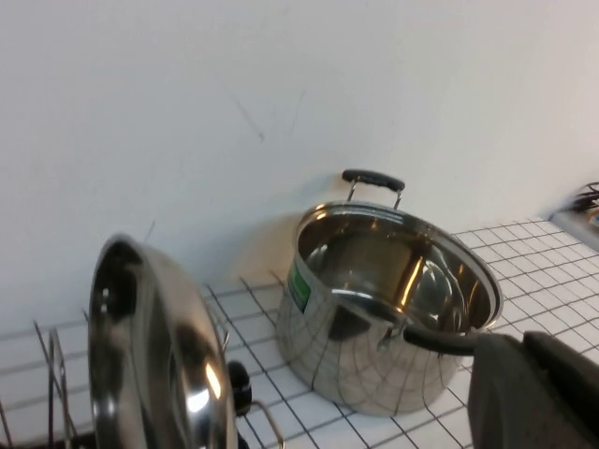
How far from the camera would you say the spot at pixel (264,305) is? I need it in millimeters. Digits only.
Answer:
697
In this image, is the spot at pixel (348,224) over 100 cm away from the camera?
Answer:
no
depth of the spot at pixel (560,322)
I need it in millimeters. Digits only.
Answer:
840
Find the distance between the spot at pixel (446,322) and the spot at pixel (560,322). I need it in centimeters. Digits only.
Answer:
29.1
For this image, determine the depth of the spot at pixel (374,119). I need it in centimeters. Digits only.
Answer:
69.7
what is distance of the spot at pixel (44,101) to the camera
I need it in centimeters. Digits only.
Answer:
46.8
